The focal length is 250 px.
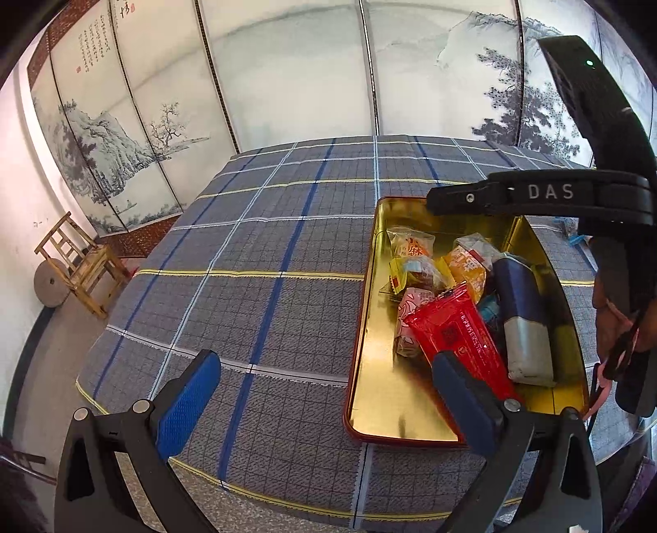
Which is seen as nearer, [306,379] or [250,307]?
[306,379]

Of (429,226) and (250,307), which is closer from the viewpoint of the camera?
(250,307)

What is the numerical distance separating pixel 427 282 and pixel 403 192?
21.2cm

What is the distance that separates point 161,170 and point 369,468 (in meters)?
1.29

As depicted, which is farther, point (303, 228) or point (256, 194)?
point (256, 194)

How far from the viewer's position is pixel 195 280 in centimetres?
28.7

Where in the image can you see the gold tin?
(370, 328)

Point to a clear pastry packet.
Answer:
(411,244)

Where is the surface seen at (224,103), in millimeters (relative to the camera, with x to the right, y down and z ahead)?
(-344, -592, 647)

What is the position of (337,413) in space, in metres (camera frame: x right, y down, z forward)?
(0.008, 0.098, 0.165)

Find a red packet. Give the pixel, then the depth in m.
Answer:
(456, 332), 0.152 m

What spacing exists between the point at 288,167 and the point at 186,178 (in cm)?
74.3

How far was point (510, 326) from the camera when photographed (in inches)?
5.94

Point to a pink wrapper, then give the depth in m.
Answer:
(406, 340), 0.167 m

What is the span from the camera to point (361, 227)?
1.001ft

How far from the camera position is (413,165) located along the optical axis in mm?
415

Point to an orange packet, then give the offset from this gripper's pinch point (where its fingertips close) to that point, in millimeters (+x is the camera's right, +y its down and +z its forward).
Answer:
(468, 271), offset (118, -41, 57)

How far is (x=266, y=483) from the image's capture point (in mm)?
132

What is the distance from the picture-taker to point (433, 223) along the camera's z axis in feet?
0.87

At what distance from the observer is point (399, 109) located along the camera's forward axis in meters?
0.61

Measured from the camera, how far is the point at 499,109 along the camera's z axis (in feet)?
1.68

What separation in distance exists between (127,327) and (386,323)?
314 mm
